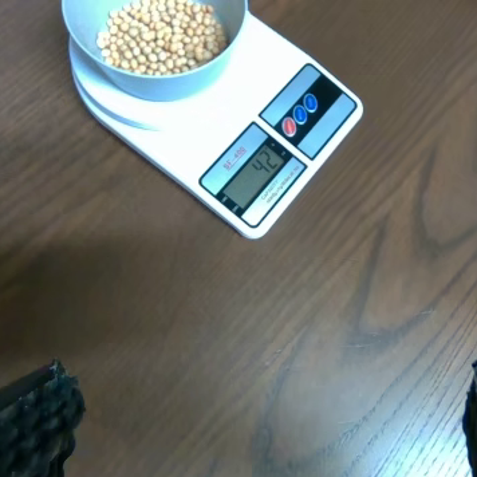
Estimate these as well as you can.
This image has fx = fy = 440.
* **which closer to hand, the scale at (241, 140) or the bowl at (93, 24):** the scale
